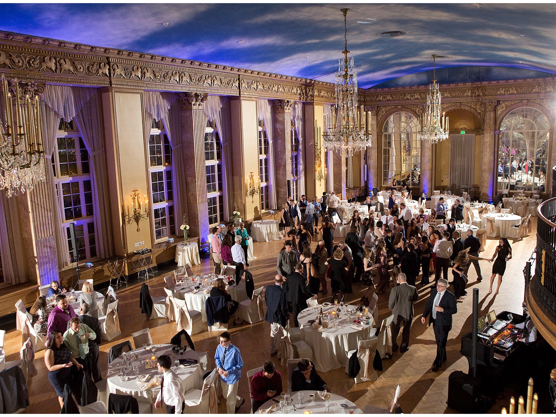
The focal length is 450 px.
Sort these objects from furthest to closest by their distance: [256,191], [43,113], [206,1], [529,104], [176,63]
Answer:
[529,104]
[256,191]
[176,63]
[43,113]
[206,1]

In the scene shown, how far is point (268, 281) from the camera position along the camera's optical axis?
35.2ft

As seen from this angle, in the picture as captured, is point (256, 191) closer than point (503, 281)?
No

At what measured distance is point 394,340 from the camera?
7131mm

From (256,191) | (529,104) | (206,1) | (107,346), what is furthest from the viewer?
(529,104)

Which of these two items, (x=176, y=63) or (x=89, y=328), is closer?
(x=89, y=328)

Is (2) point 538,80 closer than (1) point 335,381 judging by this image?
No

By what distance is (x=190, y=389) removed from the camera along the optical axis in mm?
5581

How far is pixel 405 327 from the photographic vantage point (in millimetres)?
7119

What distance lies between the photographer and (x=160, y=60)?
37.1ft

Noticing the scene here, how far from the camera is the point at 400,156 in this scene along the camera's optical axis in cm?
2238

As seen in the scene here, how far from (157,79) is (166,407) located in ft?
28.0

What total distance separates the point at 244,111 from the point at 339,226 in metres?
4.94

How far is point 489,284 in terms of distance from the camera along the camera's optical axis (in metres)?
10.0

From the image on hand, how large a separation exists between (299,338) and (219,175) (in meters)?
8.65

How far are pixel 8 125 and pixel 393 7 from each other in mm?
6664

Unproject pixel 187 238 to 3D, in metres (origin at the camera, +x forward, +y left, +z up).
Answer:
(13.04, 2.64, -0.87)

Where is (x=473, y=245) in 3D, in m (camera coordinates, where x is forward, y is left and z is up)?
(10.12, -4.43, -0.83)

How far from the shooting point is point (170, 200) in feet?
42.6

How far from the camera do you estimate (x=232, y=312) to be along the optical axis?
787cm

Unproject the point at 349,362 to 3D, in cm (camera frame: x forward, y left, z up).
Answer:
(631, -101, -218)

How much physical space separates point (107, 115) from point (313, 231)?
22.6 feet

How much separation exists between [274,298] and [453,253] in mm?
5258
